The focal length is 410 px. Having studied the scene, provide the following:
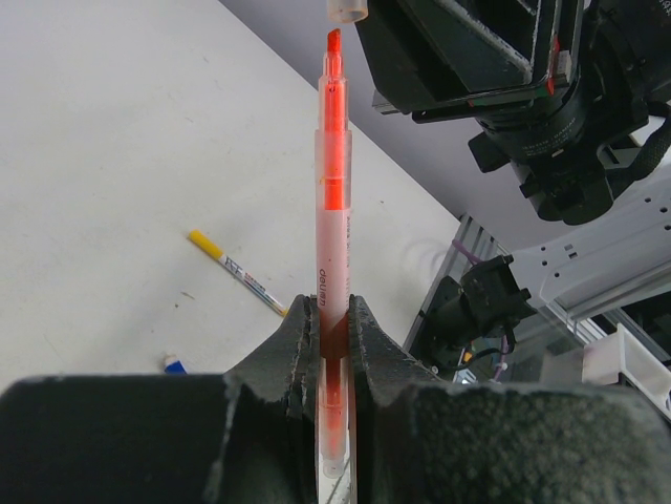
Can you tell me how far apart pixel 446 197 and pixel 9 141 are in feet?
2.226

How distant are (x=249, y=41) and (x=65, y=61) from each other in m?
0.329

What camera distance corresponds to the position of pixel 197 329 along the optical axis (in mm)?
405

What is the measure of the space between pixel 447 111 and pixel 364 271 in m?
0.413

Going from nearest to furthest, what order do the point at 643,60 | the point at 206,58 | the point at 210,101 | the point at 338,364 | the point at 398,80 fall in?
the point at 338,364
the point at 398,80
the point at 643,60
the point at 210,101
the point at 206,58

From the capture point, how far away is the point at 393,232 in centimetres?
65.3

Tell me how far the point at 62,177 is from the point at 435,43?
1.394ft

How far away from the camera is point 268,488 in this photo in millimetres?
58

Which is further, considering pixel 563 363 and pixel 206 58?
pixel 563 363

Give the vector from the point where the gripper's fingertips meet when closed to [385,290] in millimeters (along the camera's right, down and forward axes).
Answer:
(68, 29, 424)

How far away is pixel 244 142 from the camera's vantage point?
584 mm

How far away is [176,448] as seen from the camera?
0.030m

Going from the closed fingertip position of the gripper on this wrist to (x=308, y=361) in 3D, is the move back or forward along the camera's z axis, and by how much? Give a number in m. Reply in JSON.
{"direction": "back", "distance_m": 0.058}

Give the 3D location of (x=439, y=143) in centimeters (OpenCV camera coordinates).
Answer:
(19.2, -20.9, 76.0)

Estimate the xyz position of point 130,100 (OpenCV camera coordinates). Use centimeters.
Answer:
(-26.0, -19.7, 51.6)

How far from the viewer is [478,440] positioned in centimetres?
3.1

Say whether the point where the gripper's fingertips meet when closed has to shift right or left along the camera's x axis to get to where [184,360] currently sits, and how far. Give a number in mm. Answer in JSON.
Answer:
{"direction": "left", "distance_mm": 142}

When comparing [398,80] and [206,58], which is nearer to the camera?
[398,80]

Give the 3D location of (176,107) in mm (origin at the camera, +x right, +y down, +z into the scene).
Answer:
(-215, -200, 552)

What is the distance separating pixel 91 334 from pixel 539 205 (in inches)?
14.75

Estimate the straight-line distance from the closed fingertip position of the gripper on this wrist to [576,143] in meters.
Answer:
0.196

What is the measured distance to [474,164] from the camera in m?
0.756

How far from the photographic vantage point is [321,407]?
0.423 ft

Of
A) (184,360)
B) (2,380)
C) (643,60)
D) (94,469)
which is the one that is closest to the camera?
(94,469)

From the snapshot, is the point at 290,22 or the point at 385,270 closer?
the point at 385,270

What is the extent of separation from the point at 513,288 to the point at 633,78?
304 mm

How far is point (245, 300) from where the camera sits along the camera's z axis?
45.1cm
